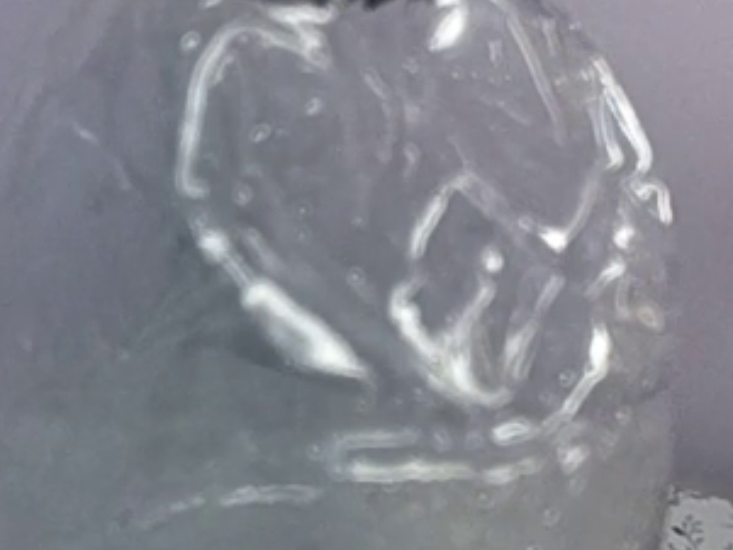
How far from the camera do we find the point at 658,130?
1.997 feet

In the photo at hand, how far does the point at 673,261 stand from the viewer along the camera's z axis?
2.071 ft

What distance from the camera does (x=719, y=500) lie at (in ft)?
1.997

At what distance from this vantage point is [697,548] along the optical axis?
543mm

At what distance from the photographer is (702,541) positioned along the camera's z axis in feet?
1.806

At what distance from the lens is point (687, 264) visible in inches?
24.63
